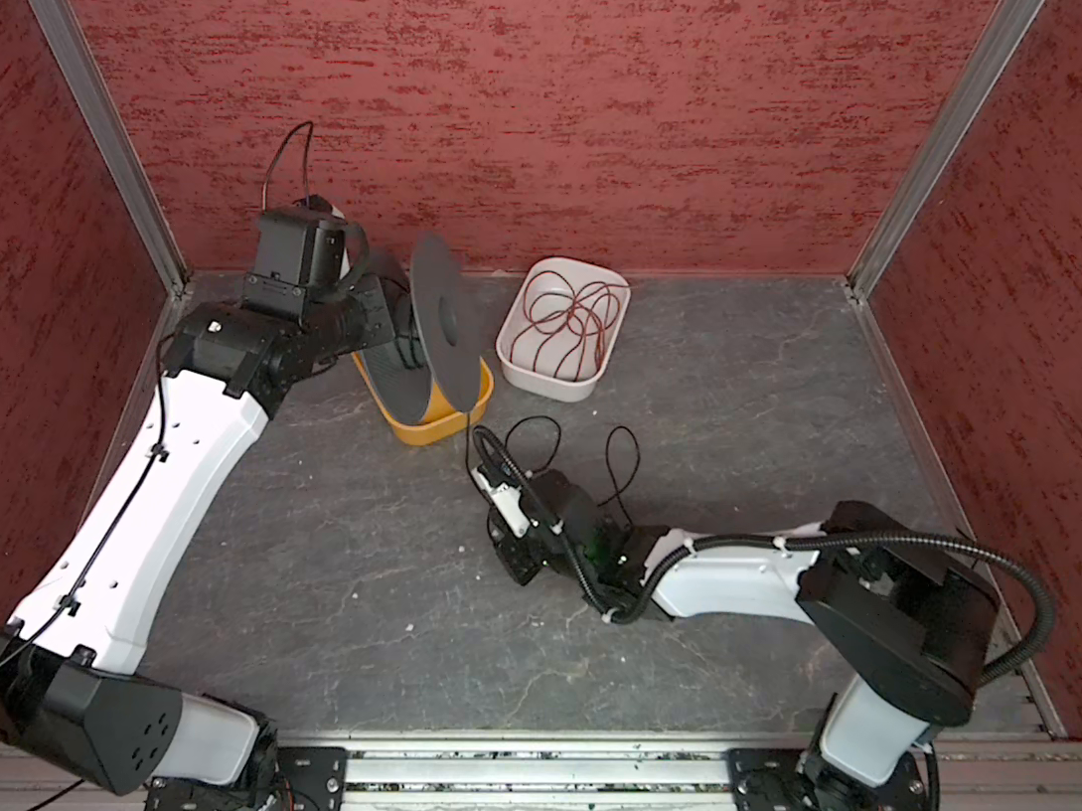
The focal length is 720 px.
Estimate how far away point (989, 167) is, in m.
0.967
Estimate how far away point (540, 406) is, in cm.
106.7
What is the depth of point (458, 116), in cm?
102.7
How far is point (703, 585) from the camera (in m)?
0.597
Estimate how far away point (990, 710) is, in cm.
81.4
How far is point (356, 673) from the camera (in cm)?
83.7
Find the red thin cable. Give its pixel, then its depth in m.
(569, 319), 1.175 m
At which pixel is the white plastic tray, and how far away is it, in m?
(563, 316), 1.179 m
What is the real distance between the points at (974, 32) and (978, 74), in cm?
5.3
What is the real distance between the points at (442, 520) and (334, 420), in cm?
22.7
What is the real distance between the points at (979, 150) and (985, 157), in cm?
2.1
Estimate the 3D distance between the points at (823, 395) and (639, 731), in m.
0.568
